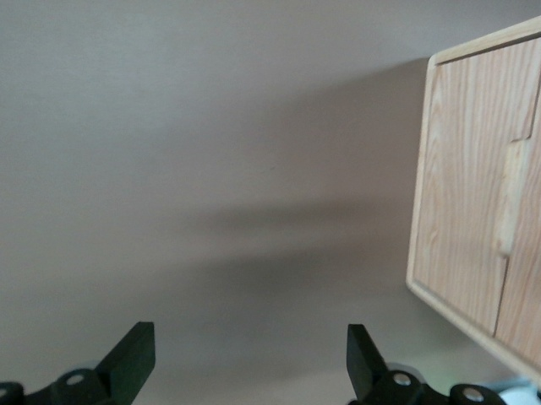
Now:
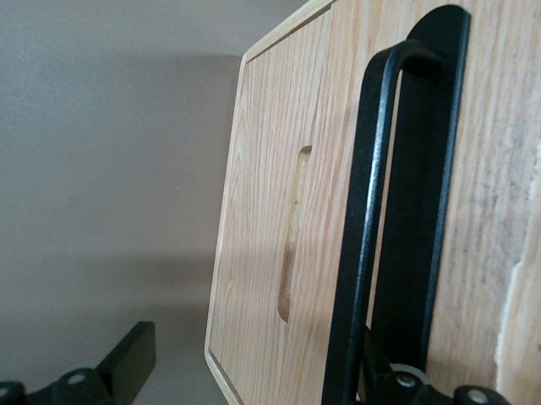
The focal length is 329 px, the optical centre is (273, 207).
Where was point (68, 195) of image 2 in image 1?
[323, 181]
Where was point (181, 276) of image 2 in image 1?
[390, 229]
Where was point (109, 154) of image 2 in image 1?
[344, 150]
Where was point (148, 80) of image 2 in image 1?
[365, 93]
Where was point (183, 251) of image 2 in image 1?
[391, 211]
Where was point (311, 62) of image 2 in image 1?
[522, 76]
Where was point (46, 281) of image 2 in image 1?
[314, 236]
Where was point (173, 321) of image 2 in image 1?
[386, 260]
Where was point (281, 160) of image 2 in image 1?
[489, 146]
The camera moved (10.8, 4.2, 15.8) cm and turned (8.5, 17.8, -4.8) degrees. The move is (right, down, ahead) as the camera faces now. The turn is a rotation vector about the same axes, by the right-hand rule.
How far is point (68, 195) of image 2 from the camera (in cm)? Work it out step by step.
Same point in image 1: (323, 181)
Lens distortion: small
Without the rotation = (323, 181) rotated by (-8.5, -17.8, 4.8) degrees = (220, 230)
Disparity in x = 220 - 68 = 152 px
Pixels from centre = 220 - 273 = -53 px
Depth = (focal length * move right - pixels from centre * move ahead) / disparity = (329 * 10.8 - (-53) * 15.8) / 152 = (3553.2 - (-837.4)) / 152 = 4390.6 / 152 = 28.9 cm
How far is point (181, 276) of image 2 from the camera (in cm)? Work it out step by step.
Same point in image 1: (390, 229)
Lens distortion: small
Without the rotation = (390, 229) rotated by (-8.5, -17.8, 4.8) degrees = (280, 282)
Disparity in x = 280 - 181 = 99 px
Pixels from centre = 280 - 273 = 7 px
Depth = (focal length * move right - pixels from centre * move ahead) / disparity = (329 * 10.8 - 7 * 15.8) / 99 = (3553.2 - 110.6) / 99 = 3442.6 / 99 = 34.8 cm
